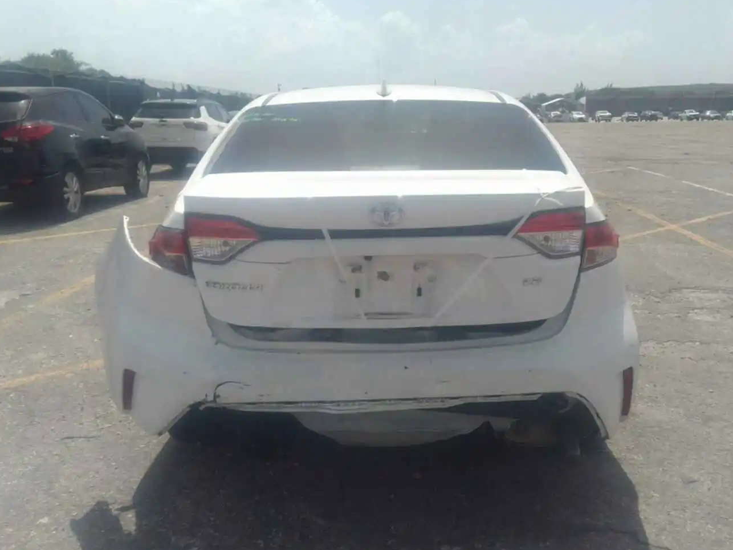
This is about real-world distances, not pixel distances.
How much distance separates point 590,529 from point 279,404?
1.30m

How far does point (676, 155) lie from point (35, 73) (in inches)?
689

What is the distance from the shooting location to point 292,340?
3.03 m

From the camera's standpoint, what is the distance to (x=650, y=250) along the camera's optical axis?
877cm

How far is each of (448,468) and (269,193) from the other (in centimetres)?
156

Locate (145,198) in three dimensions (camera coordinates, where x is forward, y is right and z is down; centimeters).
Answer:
(1399, -354, -122)

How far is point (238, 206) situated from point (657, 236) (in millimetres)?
7676

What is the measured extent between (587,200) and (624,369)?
0.63m

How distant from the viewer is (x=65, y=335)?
598 cm

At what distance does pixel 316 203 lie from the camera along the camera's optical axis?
9.54 ft

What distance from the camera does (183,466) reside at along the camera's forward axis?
3877mm

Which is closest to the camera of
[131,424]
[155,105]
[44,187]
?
[131,424]

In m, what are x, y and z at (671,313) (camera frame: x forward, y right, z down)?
(6.31, 2.27, 0.29)

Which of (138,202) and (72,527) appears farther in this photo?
(138,202)

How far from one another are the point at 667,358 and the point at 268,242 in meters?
3.25

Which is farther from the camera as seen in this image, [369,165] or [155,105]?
[155,105]

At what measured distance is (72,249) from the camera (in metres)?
9.25

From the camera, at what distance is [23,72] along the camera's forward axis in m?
17.8

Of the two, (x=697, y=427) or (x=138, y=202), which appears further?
(x=138, y=202)

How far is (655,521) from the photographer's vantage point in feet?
10.8

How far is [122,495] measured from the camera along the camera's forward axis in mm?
3616

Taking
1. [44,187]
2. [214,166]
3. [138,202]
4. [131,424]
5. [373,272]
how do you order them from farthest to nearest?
[138,202] → [44,187] → [131,424] → [214,166] → [373,272]

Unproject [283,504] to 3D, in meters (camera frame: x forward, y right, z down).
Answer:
(3.51, -0.33, 0.93)
